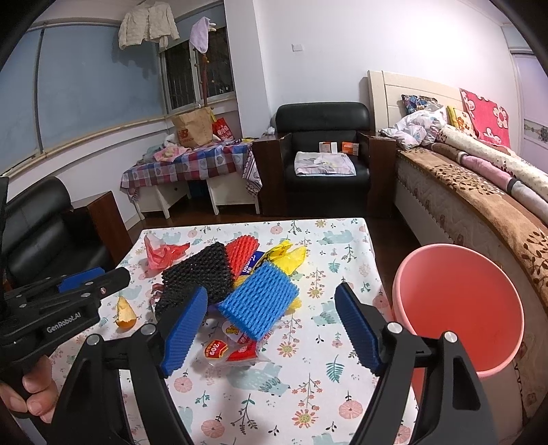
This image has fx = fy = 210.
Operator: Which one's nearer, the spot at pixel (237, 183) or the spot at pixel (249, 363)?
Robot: spot at pixel (249, 363)
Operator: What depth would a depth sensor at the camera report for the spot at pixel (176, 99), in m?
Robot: 1.91
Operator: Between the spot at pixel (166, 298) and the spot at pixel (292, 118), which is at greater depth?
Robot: spot at pixel (292, 118)
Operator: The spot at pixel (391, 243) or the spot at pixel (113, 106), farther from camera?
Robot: spot at pixel (113, 106)
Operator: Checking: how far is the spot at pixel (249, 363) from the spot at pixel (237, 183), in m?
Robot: 1.39
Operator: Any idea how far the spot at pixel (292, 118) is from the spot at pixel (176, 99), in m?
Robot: 1.46
